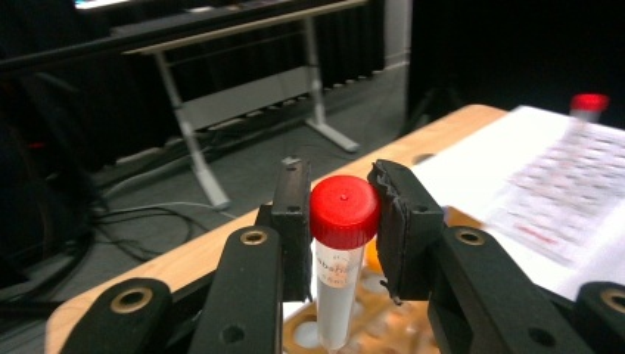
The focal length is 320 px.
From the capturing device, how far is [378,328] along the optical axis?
27.3 centimetres

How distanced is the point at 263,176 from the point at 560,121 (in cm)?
129.0

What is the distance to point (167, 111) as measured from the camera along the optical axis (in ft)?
6.452

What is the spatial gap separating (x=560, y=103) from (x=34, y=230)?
5.986ft

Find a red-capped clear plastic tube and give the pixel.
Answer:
[341,258]

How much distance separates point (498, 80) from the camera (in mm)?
1250

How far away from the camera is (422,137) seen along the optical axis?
0.594 metres

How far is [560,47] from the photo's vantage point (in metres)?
0.988

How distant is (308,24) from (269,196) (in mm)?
890

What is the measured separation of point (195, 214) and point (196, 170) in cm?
34.5

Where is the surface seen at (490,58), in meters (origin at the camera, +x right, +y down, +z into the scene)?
(0.700, -0.471, 1.254)

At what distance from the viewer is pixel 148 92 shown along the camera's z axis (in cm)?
185.9

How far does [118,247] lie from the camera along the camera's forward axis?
4.407 ft

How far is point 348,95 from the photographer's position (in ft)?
7.810

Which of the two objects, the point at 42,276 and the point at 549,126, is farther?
the point at 42,276

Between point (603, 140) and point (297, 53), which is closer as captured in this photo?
point (603, 140)

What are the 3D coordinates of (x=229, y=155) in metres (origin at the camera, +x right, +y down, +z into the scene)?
(-0.483, -0.128, 1.858)

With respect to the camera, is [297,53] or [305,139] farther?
[297,53]
